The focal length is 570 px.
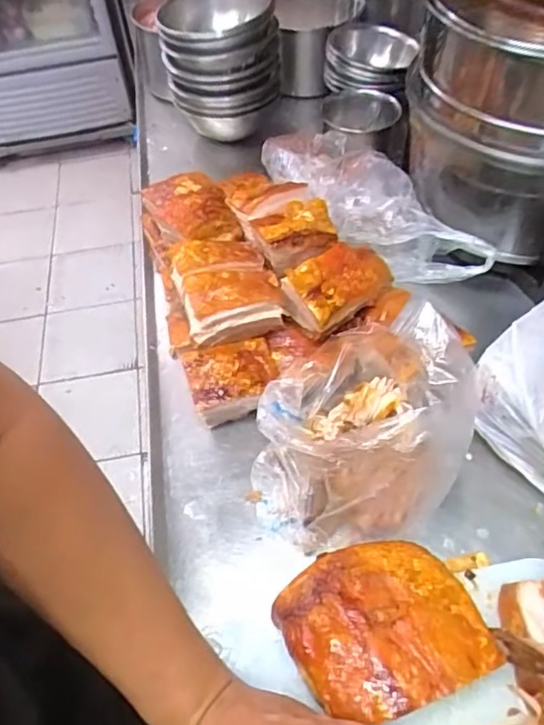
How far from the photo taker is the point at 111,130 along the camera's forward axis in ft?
8.176

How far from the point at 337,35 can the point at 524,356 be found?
0.764 meters

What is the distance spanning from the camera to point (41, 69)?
2449 mm

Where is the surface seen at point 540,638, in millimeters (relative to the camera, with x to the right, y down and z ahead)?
(206, 211, 438)

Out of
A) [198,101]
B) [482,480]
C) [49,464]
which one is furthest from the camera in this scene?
[198,101]

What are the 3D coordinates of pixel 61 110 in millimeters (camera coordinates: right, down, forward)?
(-904, -1082, 2463)

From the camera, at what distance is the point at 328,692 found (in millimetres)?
399

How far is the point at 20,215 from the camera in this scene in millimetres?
2332

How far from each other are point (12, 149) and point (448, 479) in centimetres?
253.3

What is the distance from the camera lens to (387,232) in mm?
723

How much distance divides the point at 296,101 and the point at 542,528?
85.2cm

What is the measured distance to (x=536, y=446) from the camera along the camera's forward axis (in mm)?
531

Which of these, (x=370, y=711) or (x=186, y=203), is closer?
(x=370, y=711)

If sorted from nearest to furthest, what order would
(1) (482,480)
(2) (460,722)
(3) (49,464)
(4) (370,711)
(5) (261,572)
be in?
(3) (49,464) < (4) (370,711) < (2) (460,722) < (5) (261,572) < (1) (482,480)

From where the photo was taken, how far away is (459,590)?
1.438ft

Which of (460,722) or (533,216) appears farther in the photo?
(533,216)

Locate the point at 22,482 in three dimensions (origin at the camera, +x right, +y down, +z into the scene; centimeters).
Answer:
(-14.5, 7.0, 33.3)

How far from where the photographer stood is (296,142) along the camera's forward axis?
2.677 ft

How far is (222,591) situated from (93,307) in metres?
1.587

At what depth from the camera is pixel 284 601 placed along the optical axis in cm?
44.6

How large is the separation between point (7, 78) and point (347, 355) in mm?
2452

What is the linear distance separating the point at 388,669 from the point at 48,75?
270.4cm

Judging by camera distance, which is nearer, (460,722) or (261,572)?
(460,722)
